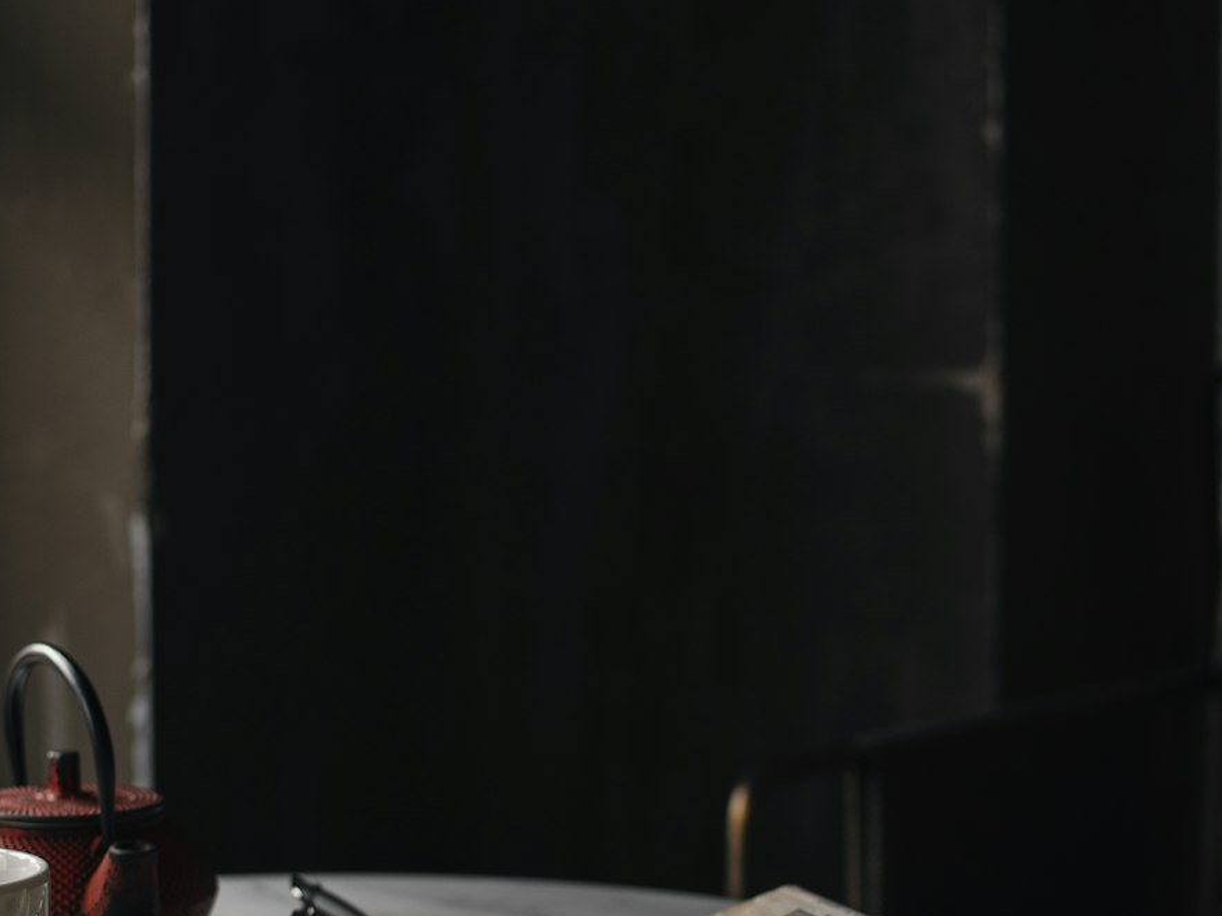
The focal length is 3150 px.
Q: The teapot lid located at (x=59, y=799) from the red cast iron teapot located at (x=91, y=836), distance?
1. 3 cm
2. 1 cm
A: 1.
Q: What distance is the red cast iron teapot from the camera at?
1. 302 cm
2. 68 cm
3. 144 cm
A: 3.
